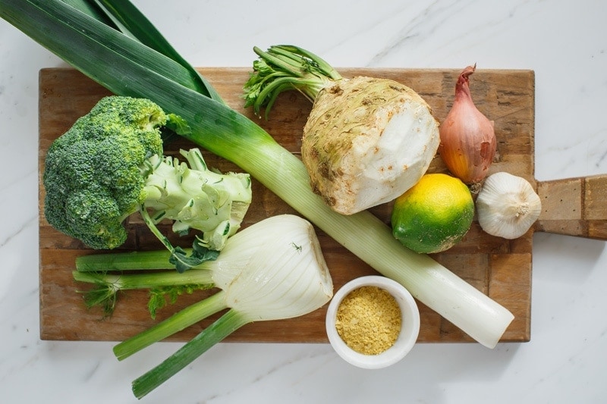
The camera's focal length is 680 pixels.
In camera coordinates, the surface at x=287, y=147 has a depth of 59.2 cm.
In this image, the depth of the citrus fruit at x=432, y=214 is roughly 52.6 cm.
The straight-line distance between the white ceramic ramekin at x=403, y=336 and the citrus fruit at x=432, y=214 is 11.1 cm.
The distance from the camera to the white ceramic ramekin at x=403, y=336 comes out to 56.6 cm.
From the lens, the surface at x=277, y=176 is about 57.0 cm away.
In camera coordinates, the surface at x=150, y=320 has a depth of 59.9 cm.
Along the camera's viewing axis, the surface at x=354, y=34 is 61.6 cm out.
